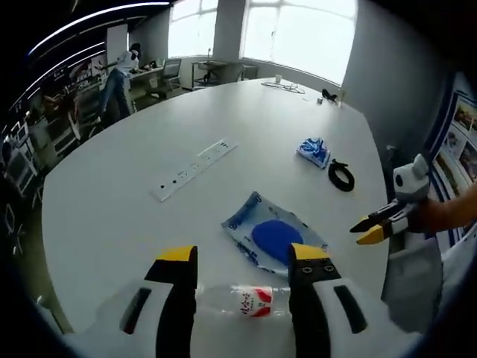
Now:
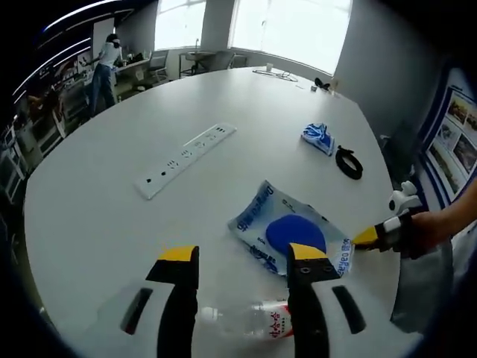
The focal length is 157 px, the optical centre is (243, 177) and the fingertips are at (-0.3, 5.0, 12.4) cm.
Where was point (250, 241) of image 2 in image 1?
[238, 238]
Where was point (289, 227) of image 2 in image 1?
[272, 230]
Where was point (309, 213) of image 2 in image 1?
[291, 220]
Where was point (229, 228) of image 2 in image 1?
[223, 227]
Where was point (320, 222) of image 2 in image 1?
[300, 228]
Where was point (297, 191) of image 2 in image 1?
[285, 200]
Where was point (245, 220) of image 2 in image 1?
[236, 221]
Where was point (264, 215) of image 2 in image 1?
[252, 218]
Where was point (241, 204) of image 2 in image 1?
[234, 209]
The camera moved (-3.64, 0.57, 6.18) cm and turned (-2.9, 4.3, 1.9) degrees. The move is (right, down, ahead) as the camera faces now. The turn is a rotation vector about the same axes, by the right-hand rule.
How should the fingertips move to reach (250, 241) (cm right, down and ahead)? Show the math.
In image 1: (238, 238)
Lens distortion: small
Without the rotation = (238, 238) rotated by (2.9, -4.3, -1.9) degrees = (228, 230)
Disparity in x = 228 − 250 = -22 px
Pixels from centre = 228 − 243 = -15 px
Depth = (focal length × move right − pixels from centre × move ahead) ÷ disparity = (157 × (-3.64) − (-15) × 6.18) ÷ (-22) = (-571.48 − (-92.7)) ÷ (-22) = -478.78 ÷ (-22) = 21.8 cm
Right of the camera ≈ 1.1 cm
Down from the camera ≈ 9.4 cm
From the fingertips = (right, down, depth) − fingertips = (1.1, 9.4, 21.8) − (-0.3, 5.0, 12.4) = (1.4, 4.4, 9.4) cm
Between the fingers? no
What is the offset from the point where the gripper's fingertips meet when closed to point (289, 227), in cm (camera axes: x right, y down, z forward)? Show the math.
In image 1: (272, 230)
Lens distortion: small
Without the rotation = (272, 230) rotated by (2.9, -4.3, -1.9) degrees = (261, 220)
Disparity in x = 261 − 289 = -28 px
Pixels from centre = 261 − 243 = 18 px
Depth = (focal length × move right − pixels from centre × move ahead) ÷ disparity = (157 × (-3.64) − 18 × 6.18) ÷ (-28) = (-571.48 − 111.24) ÷ (-28) = -682.72 ÷ (-28) = 24.4 cm
Right of the camera ≈ 7.7 cm
Down from the camera ≈ 8.4 cm
From the fingertips = (right, down, depth) − fingertips = (7.7, 8.4, 24.4) − (-0.3, 5.0, 12.4) = (8.0, 3.4, 12.0) cm
Between the fingers? no
